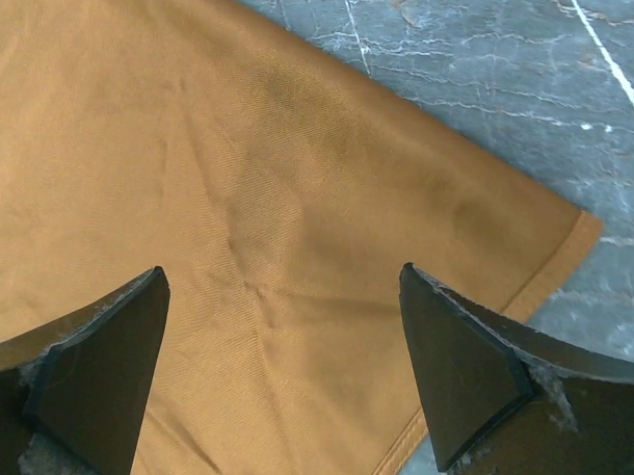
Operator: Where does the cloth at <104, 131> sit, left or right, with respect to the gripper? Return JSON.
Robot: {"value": "left"}
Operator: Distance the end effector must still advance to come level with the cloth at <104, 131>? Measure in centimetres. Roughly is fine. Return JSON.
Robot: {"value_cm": 10}
